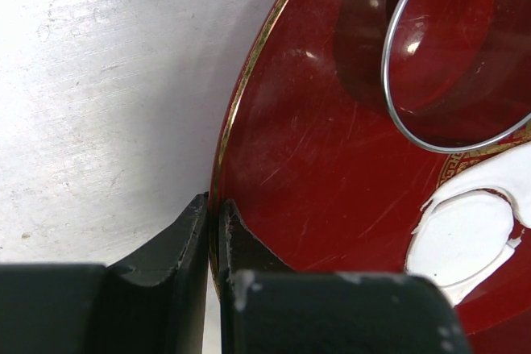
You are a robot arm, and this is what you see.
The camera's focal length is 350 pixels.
How far is the fingertip position from the red plate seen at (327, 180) (cm)? Round it.
5

